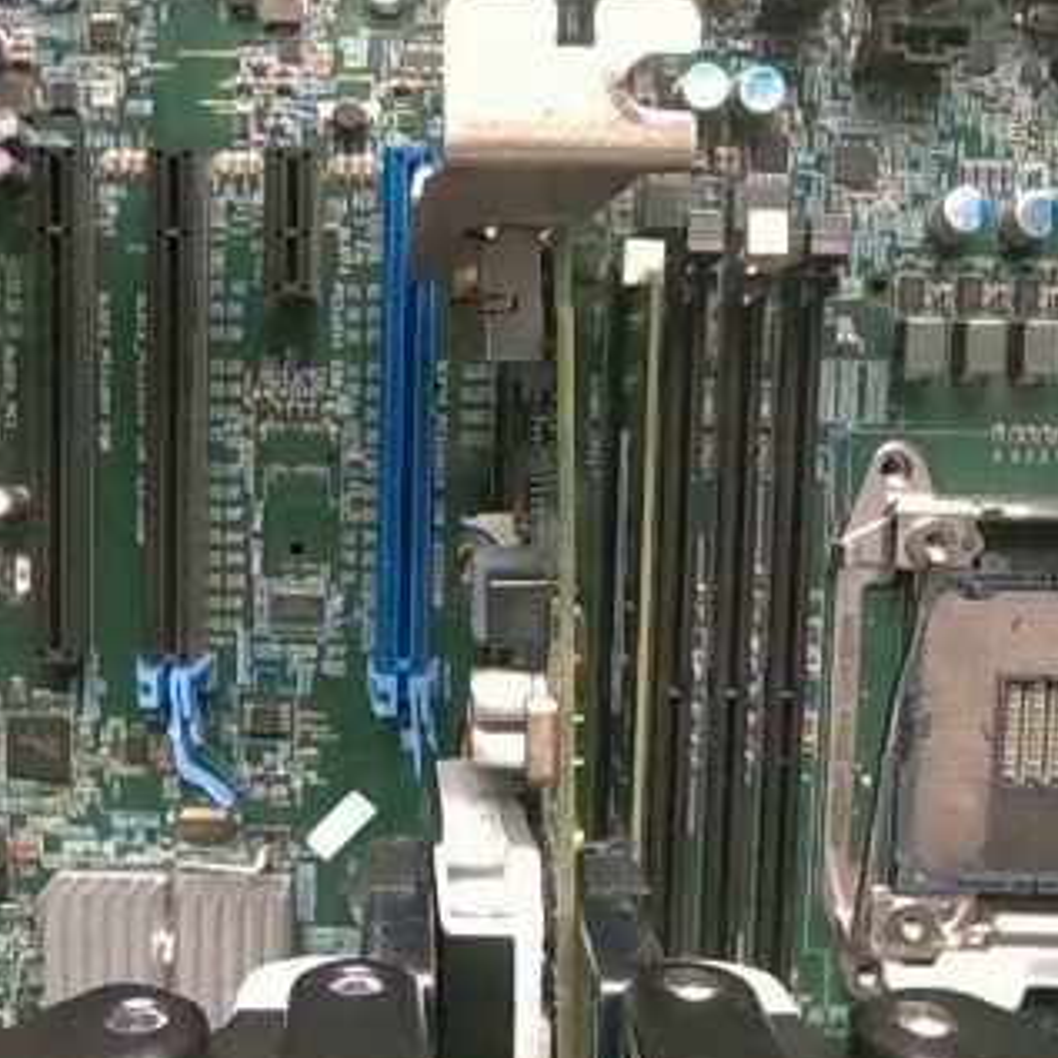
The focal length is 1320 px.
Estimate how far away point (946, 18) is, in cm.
22.8
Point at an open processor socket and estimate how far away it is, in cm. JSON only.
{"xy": [1042, 715], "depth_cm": 23.7}
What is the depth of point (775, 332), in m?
0.231
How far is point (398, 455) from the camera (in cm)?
23.1
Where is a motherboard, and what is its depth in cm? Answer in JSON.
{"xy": [261, 539], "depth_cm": 23.7}
